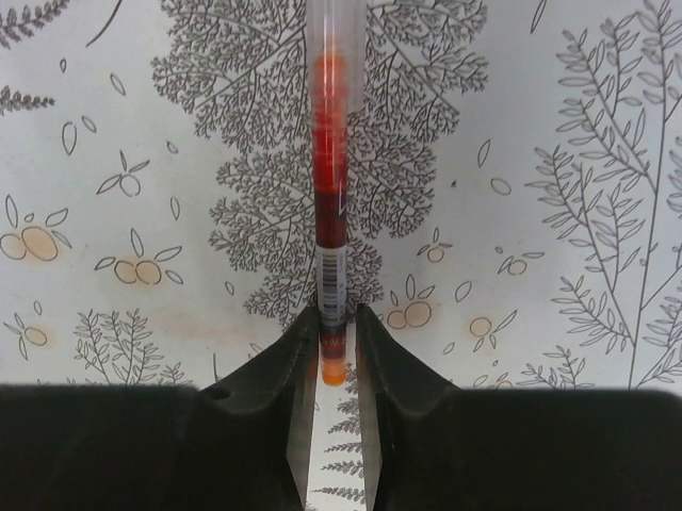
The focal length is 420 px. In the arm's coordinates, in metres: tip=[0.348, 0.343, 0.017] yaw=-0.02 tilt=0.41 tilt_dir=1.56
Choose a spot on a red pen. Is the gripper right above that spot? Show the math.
Red pen: pixel (335, 20)
Where the gripper would land: (337, 313)
Error right in the image ≈ -0.001 m
Error up in the image ≈ 0.091 m
Image right, in the arm's axes = (cos(yaw), sin(yaw)) = (cos(-0.02), sin(-0.02)) = (1.000, -0.020)
Image up, in the arm's axes = (-sin(yaw), cos(yaw)) = (0.020, 1.000)
Move = error right × image right + error up × image up = -0.001 × (1.000, -0.020) + 0.091 × (0.020, 1.000) = (0.001, 0.091) m
Target = tip + move = (0.348, 0.343) + (0.001, 0.091) = (0.349, 0.434) m
Distance to move = √(0.001² + 0.091²) = 0.091 m
Lined up (within 0.02 m)? 0.091 ≥ 0.02, so no
